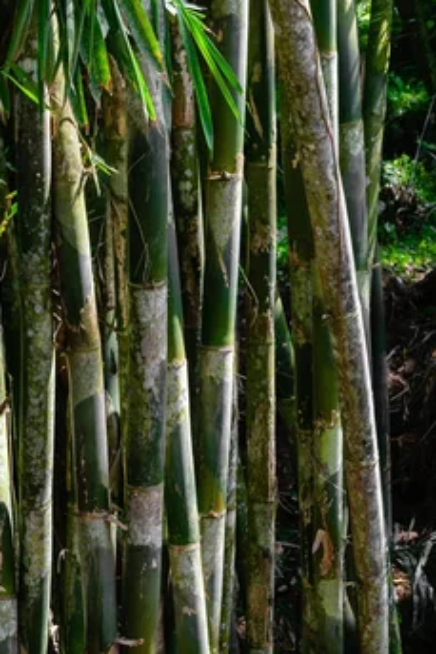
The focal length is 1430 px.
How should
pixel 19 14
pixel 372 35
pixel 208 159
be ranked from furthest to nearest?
1. pixel 372 35
2. pixel 208 159
3. pixel 19 14

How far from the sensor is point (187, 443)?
64.0 inches

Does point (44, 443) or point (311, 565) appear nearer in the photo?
point (44, 443)

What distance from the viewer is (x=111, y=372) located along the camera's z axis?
1.78 meters

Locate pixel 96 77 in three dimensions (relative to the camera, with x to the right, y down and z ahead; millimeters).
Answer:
(-119, -243, 1385)

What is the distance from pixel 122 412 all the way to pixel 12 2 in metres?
0.47

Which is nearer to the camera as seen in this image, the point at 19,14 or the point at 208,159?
the point at 19,14

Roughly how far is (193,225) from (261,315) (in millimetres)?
223

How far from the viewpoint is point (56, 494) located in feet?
6.34

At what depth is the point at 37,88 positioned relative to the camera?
55.8 inches

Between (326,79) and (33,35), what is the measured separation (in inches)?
14.9

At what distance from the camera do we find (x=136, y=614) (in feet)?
5.33

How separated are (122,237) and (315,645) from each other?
684 millimetres

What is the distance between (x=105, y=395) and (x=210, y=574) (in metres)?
0.29

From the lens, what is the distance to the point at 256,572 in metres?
2.01

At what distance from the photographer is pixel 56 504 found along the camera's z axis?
1895 mm

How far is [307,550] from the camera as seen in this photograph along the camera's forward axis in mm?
1976

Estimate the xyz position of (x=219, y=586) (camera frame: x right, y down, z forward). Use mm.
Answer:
(2, 328, 1812)

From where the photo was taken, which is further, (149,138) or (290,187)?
(290,187)

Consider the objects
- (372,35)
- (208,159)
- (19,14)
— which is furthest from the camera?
(372,35)

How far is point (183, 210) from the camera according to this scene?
170 cm

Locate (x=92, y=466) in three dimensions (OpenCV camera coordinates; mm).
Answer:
(-139, 154, 1574)

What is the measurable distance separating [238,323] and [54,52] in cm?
96
